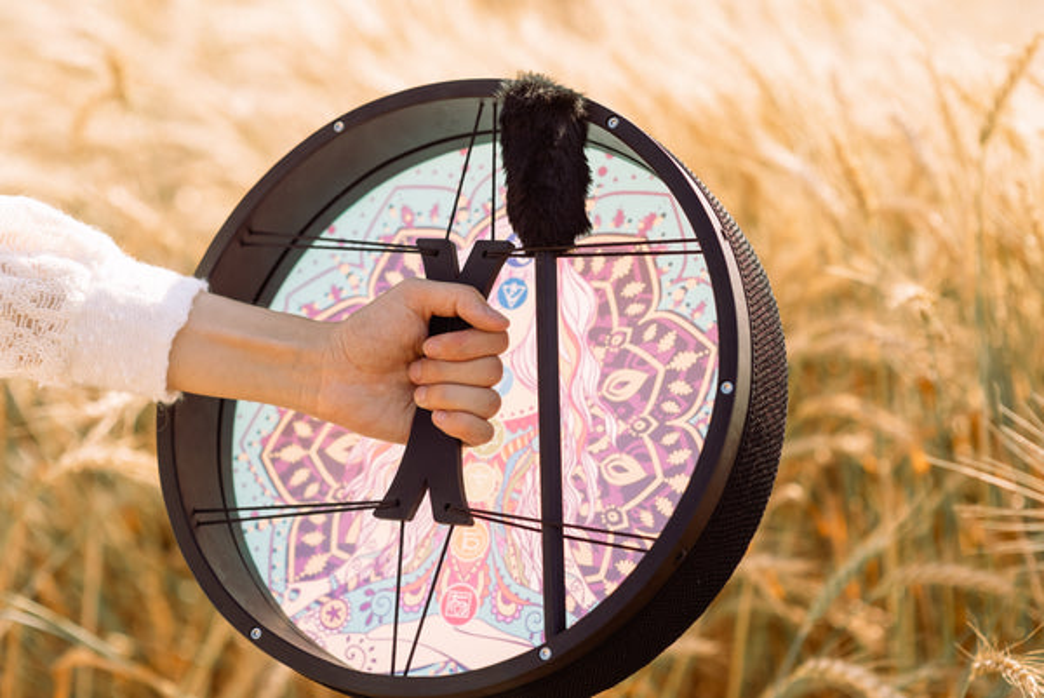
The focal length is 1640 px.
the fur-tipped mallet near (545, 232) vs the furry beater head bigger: fur-tipped mallet
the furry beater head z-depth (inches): 36.5
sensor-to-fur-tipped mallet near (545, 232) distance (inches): 37.0
